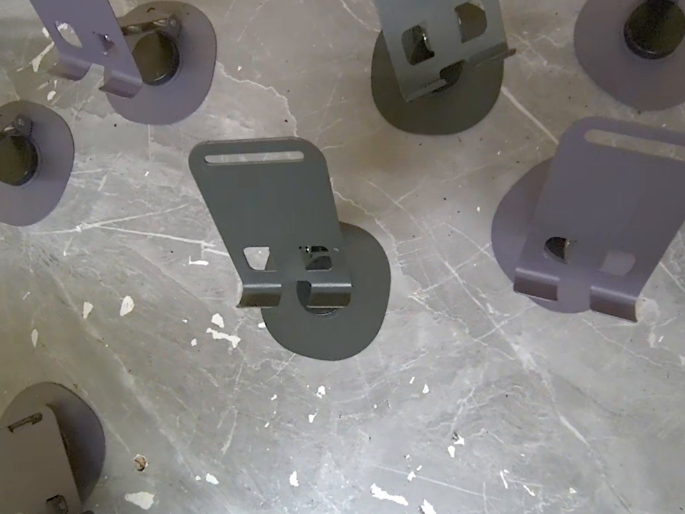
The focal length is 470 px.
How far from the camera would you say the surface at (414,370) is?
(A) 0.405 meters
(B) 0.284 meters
B
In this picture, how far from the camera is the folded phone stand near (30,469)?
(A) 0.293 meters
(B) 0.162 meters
A
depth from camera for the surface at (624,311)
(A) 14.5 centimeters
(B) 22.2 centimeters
B
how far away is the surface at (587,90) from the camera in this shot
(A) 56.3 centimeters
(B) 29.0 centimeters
B
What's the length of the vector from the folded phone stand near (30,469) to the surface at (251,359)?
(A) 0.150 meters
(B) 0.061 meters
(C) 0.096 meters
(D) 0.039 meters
A
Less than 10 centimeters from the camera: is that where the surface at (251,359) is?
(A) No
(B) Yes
A
